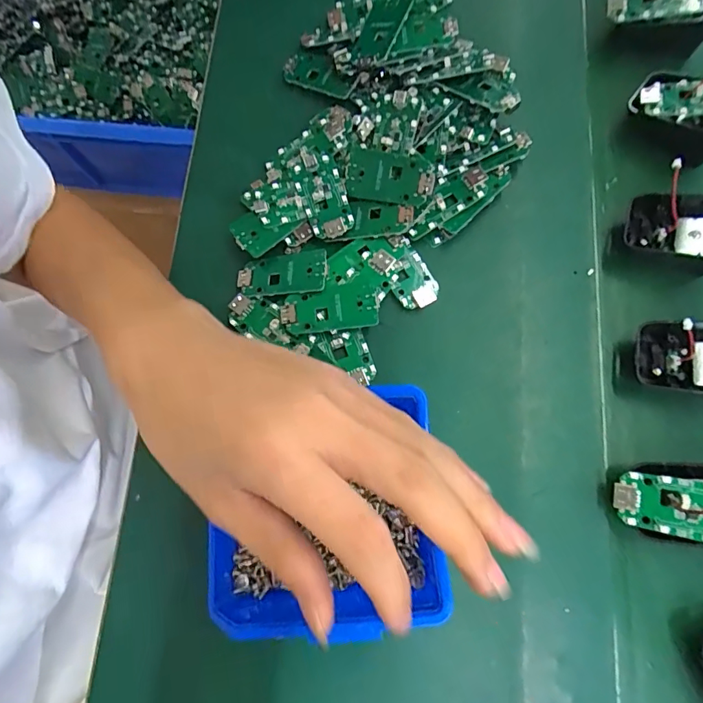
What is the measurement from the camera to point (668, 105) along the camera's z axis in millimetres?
312

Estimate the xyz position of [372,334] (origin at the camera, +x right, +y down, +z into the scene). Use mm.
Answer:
(14, -11, 306)

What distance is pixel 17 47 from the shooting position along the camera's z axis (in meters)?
0.594

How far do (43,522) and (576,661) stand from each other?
0.313 meters

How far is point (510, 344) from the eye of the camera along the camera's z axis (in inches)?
11.81

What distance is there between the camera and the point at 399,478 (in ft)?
0.523

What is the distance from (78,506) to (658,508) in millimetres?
346

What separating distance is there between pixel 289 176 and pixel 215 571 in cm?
25.9

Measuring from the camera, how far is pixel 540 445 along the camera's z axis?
0.943ft

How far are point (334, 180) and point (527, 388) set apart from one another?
0.190 meters

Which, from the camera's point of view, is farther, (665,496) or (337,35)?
(337,35)

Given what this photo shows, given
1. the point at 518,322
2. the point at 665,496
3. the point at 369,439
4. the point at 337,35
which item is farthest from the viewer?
the point at 337,35

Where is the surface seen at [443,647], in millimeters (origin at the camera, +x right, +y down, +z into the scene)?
(53, 171, 268)

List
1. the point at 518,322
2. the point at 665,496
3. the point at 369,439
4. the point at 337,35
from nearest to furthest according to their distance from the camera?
the point at 369,439, the point at 665,496, the point at 518,322, the point at 337,35

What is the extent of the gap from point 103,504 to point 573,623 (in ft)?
1.054

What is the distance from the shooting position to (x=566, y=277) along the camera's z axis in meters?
0.308

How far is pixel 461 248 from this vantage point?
319mm

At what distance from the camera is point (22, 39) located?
57.5cm

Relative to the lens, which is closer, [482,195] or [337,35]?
[482,195]

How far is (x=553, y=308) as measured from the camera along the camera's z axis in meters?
0.304

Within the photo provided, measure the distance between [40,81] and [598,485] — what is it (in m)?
0.724

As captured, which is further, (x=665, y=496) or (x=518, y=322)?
(x=518, y=322)

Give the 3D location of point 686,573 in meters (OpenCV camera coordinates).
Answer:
(0.194, 0.129, 0.269)
